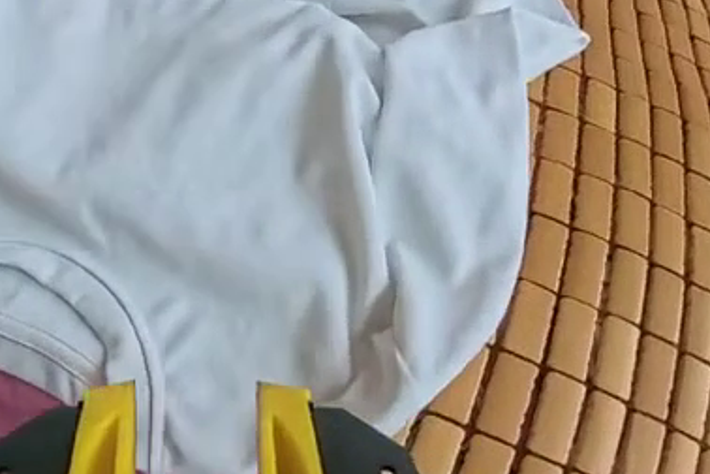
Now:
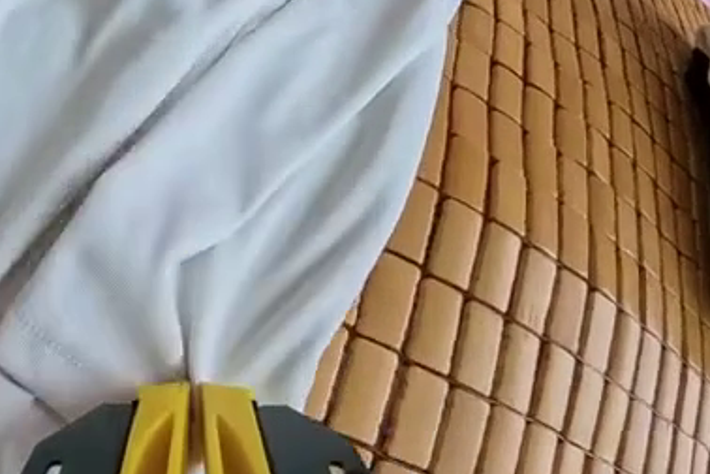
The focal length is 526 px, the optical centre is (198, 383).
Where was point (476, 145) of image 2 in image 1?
[697, 89]
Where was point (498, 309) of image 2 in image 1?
out of view
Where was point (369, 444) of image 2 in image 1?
[679, 273]
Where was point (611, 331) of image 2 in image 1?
out of view
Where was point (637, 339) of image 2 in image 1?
out of view
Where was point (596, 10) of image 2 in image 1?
out of view
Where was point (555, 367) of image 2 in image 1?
out of view
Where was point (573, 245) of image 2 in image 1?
out of view
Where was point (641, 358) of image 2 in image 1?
out of view
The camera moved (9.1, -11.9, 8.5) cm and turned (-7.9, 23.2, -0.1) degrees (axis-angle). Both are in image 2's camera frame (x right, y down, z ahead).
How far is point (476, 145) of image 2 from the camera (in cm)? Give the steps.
Match in image 1: (697, 89)
Lens distortion: too large to triangulate
Depth by eye ~ 23.4 cm
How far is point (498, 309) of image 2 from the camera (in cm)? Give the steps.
Match in image 1: out of view, so can't triangulate
Depth by eye ~ 22.3 cm
